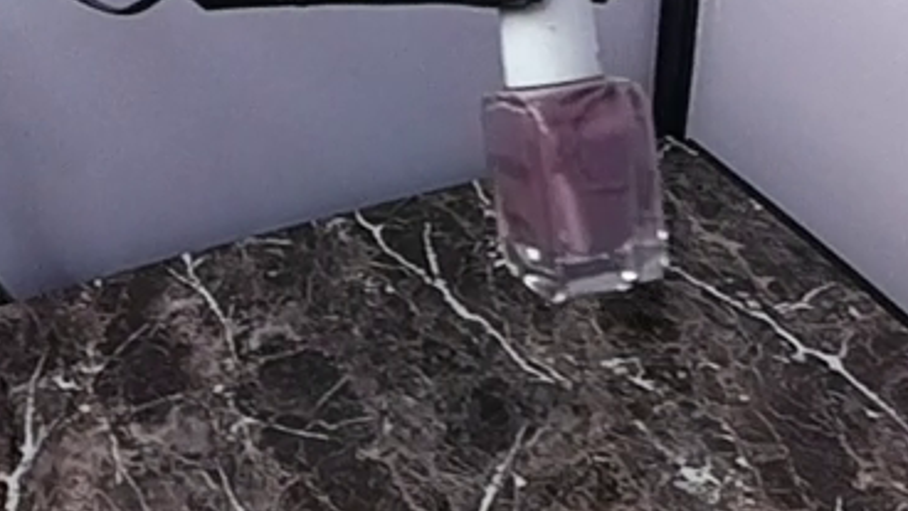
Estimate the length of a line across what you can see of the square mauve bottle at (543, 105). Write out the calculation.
Physical span: about 2.7 cm
Edge pixels: (483, 115), (642, 91)
Apparent span = sqrt((642 - 483)^2 + (115 - 91)^2) = 161 px
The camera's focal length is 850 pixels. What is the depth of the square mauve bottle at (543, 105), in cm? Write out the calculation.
Depth = focal length * physical span / apparent span = 850 * 2.7 / 161 = 14.3 cm
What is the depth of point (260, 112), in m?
0.736
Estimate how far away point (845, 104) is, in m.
0.696
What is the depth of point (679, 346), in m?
0.626
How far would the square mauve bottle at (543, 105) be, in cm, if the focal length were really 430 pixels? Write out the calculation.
Depth = focal length * physical span / apparent span = 430 * 2.7 / 161 = 7.2 cm
